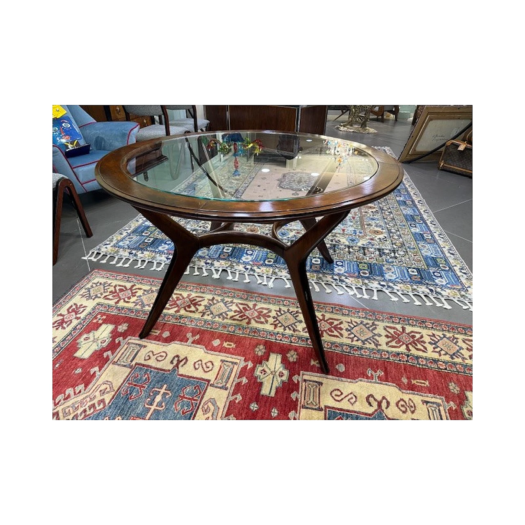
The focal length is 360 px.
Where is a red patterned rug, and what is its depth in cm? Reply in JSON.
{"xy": [247, 358], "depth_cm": 137.6}
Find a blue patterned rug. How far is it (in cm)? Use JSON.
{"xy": [354, 247], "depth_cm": 203.1}
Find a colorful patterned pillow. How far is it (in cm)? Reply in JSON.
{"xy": [67, 133], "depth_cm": 226.4}
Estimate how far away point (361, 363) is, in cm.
136.8
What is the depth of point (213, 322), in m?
1.51
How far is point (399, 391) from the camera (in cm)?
128.6
